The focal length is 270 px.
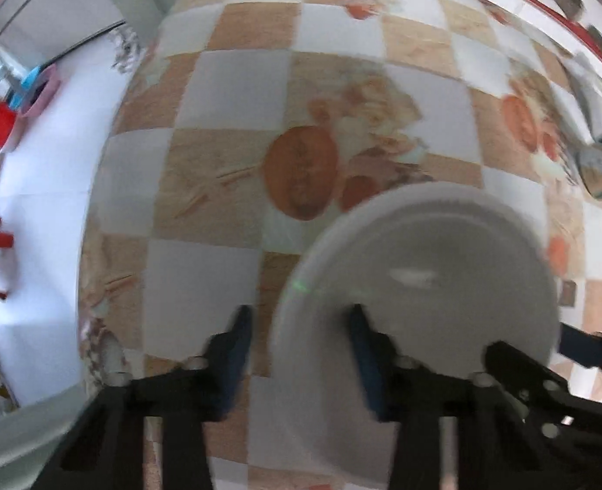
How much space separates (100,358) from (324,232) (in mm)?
175

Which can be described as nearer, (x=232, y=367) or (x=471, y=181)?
(x=232, y=367)

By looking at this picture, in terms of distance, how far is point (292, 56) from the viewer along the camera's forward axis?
5.82 inches

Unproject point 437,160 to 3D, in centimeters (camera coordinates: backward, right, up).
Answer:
(-13.8, 8.0, 4.9)

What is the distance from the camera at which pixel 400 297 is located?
12.6 cm

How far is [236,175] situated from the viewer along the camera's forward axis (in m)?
0.142

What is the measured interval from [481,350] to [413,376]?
8.1 centimetres

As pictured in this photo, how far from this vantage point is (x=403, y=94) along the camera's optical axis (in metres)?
0.140

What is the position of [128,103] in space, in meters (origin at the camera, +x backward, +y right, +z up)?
(-0.154, -0.134, 0.109)

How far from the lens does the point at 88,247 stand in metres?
0.144

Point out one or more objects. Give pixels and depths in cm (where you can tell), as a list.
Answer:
- white plate [419,279]: 12.5 cm
- checked tablecloth [228,92]: 14.8 cm
- white floor [41,192]

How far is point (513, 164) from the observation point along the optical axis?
131 mm

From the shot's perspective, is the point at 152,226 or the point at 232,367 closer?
the point at 232,367

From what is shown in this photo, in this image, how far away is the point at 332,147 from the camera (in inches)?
5.64

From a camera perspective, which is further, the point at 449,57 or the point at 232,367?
the point at 449,57

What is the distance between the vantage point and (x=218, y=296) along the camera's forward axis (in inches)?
5.35

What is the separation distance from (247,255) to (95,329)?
12.5cm

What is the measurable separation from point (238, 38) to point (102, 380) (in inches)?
10.63
